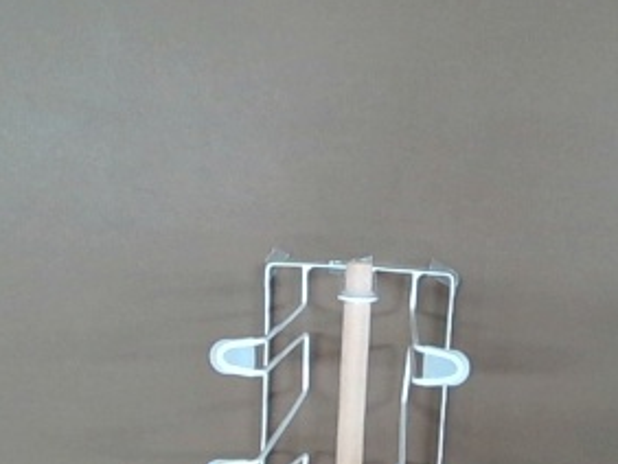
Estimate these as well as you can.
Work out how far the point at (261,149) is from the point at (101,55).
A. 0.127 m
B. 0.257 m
A
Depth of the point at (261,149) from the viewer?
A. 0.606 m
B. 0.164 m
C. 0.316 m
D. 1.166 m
A
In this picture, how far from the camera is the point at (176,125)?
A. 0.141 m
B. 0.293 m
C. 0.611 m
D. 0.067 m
C
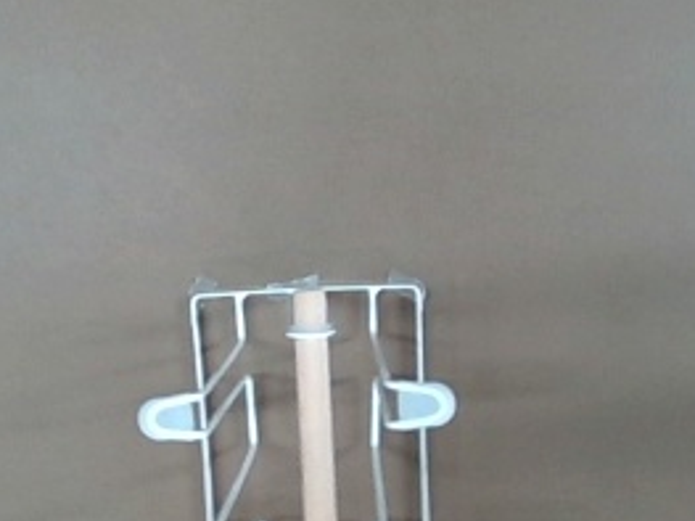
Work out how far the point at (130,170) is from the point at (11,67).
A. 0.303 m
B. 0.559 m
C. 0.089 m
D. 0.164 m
C
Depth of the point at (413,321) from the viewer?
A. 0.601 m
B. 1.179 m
A
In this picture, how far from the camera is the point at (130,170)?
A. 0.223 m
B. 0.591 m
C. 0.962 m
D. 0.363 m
B
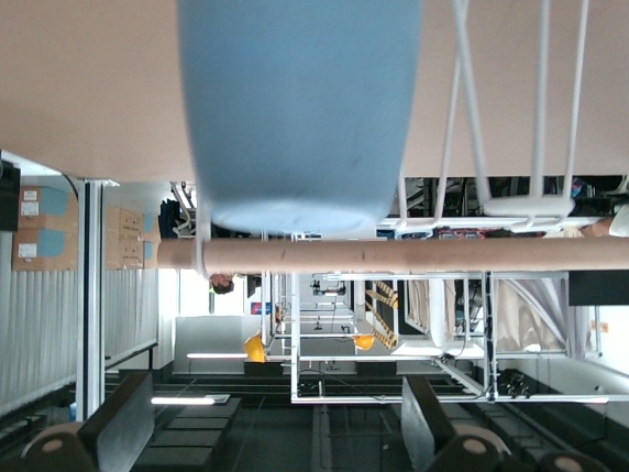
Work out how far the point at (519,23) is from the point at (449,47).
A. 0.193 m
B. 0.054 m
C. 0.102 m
B
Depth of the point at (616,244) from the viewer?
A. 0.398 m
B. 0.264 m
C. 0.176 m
C
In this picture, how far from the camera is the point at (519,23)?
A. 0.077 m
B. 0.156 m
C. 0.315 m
C
